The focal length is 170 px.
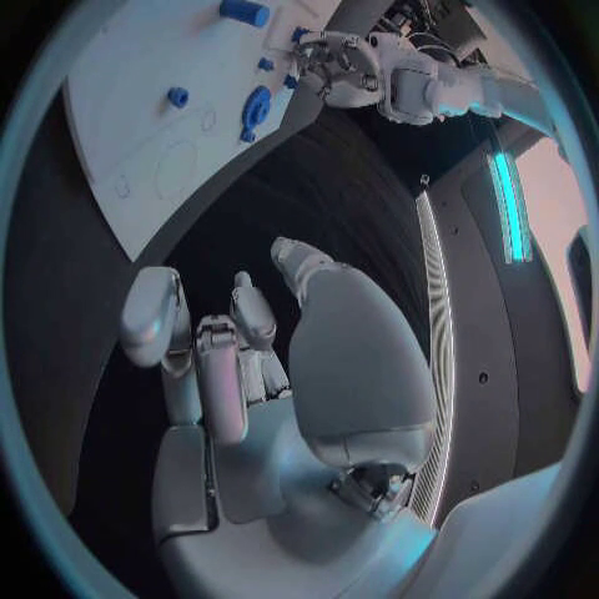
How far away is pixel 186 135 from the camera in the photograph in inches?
4.90

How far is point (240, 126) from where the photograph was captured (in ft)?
0.664

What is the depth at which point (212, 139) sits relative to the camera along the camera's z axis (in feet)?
0.555
